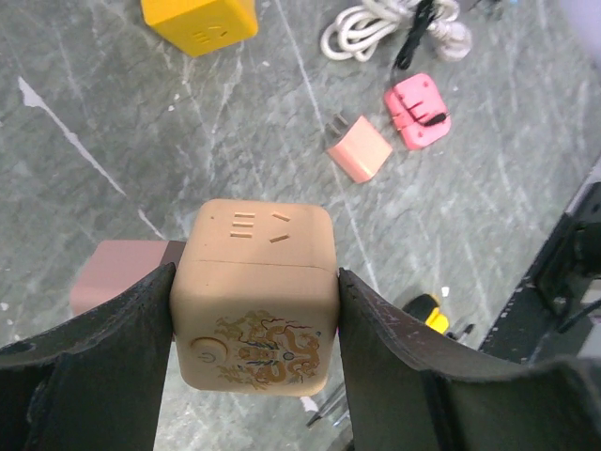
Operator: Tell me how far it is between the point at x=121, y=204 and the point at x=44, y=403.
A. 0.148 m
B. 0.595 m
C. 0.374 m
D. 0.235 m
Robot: D
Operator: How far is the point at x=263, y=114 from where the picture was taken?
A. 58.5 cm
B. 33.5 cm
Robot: B
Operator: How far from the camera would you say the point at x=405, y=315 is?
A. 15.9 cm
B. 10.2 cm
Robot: B
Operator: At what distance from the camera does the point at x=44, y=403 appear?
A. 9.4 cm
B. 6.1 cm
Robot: B
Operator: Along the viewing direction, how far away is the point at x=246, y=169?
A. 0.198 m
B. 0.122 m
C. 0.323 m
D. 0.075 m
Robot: C
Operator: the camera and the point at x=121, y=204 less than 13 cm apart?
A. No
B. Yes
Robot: A
